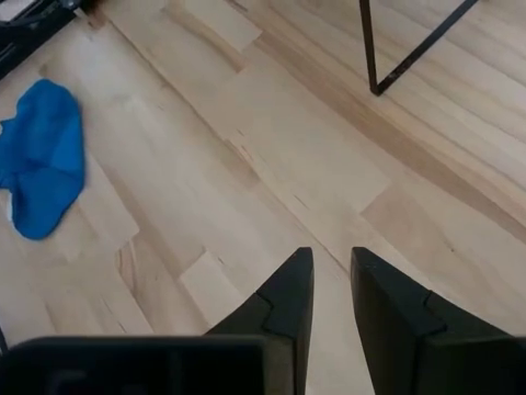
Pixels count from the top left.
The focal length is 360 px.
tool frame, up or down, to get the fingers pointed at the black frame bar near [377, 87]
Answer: up
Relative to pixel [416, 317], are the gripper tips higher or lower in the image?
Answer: higher
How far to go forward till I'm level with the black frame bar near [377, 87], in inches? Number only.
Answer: 12.2
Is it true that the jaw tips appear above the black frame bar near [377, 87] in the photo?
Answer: no
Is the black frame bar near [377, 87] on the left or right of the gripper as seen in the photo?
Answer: right
